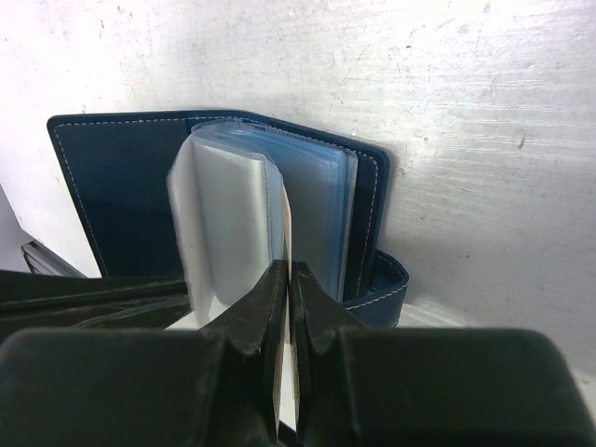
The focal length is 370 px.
- Tell me the distance from the camera to the point at [304, 338]. (in inches)
= 3
- Tell me the distance from the camera to the point at [51, 22]. (in inches)
= 10
- Tell me the distance from the camera to the point at [571, 272]. (in inches)
= 4
- Tell me the distance from the camera to the point at [136, 106]. (in inches)
= 9
- Tell me the distance from the camera to the point at [134, 109]. (in inches)
= 9
- Tell me the distance from the camera to the point at [62, 104]. (in inches)
= 12
- Estimate depth: the point at [490, 92]. (in inches)
= 4
